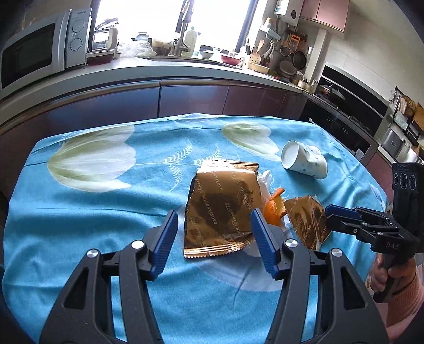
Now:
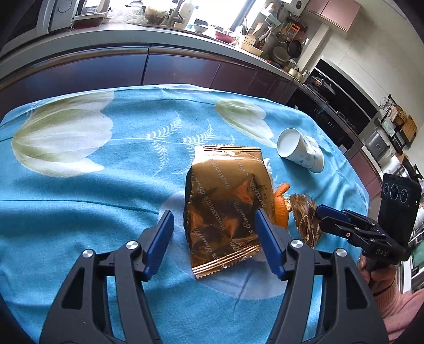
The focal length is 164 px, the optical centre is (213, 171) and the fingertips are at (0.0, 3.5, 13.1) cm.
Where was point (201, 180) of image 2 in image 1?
[201, 183]
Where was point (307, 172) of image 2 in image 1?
[312, 180]
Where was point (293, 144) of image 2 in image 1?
[294, 155]
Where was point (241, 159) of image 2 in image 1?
[236, 171]
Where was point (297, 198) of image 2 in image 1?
[296, 201]
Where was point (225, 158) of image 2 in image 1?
[224, 169]
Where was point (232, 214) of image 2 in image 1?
[224, 212]
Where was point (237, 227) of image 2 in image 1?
[228, 224]
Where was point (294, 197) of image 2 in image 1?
[293, 201]
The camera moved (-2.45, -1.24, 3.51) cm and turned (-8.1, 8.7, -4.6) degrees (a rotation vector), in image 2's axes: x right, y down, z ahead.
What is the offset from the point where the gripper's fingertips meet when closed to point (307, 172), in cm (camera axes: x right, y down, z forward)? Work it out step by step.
In image 1: (312, 180)
Lens distortion: too large to triangulate
Depth by eye ≈ 27.0 cm
Right of the camera ≈ 17.4 cm
Down from the camera ≈ 0.4 cm
From the fingertips = (right, down, depth) - fingertips = (17.4, 0.4, 27.0) - (0.0, 3.5, 13.1) = (17.4, -3.1, 13.9) cm
Would the fingertips close on that exact spot? no
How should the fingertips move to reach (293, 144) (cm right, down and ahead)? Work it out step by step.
In image 1: (294, 155)
Lens distortion: small
Corrected for the turn = (294, 155) rotated by (8.1, -8.7, 4.6) degrees = (268, 138)
Disparity in x = 268 - 293 = -25 px
Pixels from centre = 268 - 213 = 55 px
Depth = (focal length × move right - pixels from centre × move ahead) / disparity = (164 × (-2.45) - 55 × 3.51) / (-25) = (-401.8 - 193.05) / (-25) = -594.85 / (-25) = 23.8 cm
Right of the camera ≈ 12.8 cm
Down from the camera ≈ -4.2 cm
From the fingertips = (right, down, depth) - fingertips = (12.8, -4.2, 23.8) - (0.0, 3.5, 13.1) = (12.8, -7.7, 10.7) cm
Would the fingertips close on that exact spot? no
